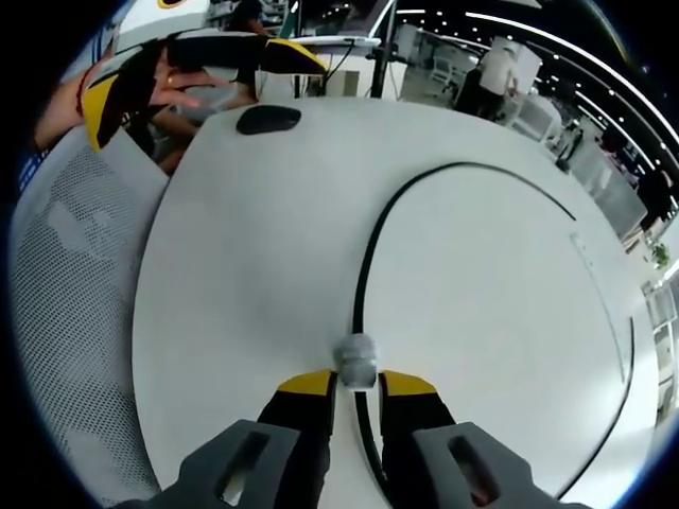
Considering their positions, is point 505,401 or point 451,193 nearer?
point 505,401

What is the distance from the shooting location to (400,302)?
0.497ft

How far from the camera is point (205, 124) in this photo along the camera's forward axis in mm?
299

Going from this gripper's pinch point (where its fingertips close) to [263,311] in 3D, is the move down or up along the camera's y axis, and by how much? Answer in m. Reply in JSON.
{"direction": "up", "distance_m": 0.031}

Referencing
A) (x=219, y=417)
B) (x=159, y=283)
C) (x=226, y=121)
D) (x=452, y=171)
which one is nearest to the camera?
(x=219, y=417)

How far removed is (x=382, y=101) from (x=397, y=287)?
18.10 inches

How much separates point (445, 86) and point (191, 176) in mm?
4512

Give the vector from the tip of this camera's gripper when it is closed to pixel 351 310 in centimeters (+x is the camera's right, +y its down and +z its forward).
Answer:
(-0.3, -3.2, 2.0)

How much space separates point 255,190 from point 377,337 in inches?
6.86

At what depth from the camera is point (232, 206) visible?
186 millimetres

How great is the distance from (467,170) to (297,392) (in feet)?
1.075

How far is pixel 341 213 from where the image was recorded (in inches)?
7.53

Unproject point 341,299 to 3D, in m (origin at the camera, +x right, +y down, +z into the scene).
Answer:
(-0.006, 0.024, 0.149)

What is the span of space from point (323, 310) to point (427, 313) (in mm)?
72

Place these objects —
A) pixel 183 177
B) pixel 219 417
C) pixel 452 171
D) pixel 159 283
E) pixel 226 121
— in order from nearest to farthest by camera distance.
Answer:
pixel 219 417 < pixel 159 283 < pixel 183 177 < pixel 452 171 < pixel 226 121

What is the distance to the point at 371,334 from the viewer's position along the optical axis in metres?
0.138

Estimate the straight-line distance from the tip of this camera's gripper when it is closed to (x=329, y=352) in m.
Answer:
0.018

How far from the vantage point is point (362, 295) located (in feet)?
0.478

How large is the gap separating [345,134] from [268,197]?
0.542 ft

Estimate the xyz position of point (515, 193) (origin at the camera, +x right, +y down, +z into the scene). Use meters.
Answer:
(0.254, -0.109, 0.265)

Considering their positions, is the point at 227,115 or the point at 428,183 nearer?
the point at 428,183

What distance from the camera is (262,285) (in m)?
0.148

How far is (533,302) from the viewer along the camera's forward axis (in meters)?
0.162

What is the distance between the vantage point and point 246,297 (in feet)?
0.464

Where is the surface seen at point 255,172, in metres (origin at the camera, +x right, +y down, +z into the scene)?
(-0.103, -0.100, 0.216)

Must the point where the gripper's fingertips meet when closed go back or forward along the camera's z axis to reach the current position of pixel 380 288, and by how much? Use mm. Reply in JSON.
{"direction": "forward", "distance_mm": 30}

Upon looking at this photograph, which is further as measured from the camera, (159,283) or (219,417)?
(159,283)
